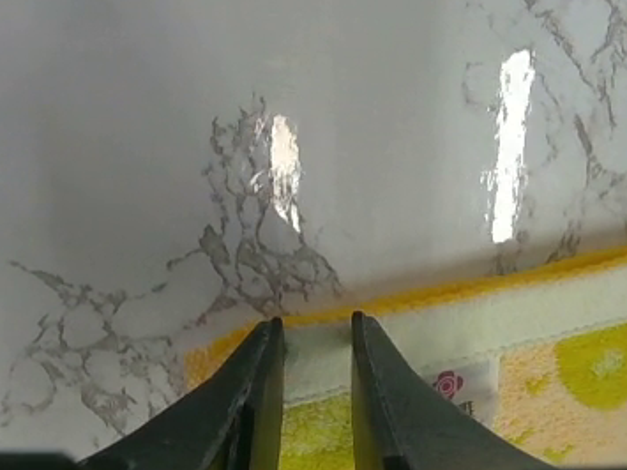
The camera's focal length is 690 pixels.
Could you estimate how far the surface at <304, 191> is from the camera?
I'd estimate 14.6 cm.
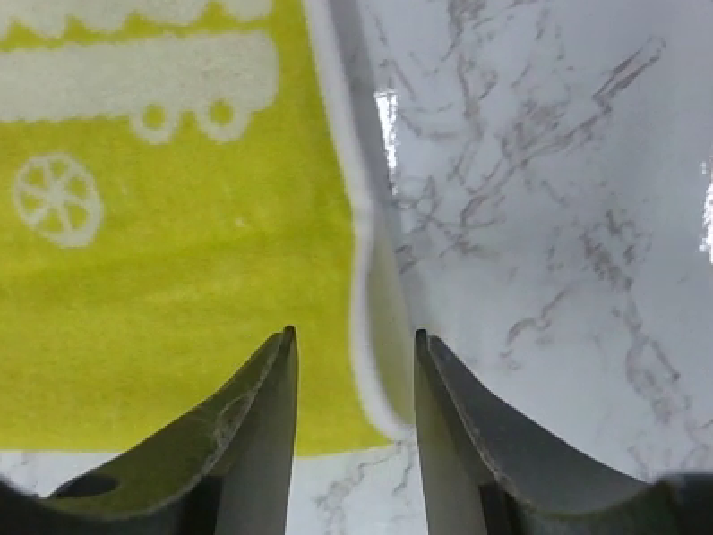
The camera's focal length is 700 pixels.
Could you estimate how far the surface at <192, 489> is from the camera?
I'd estimate 7.2 cm.
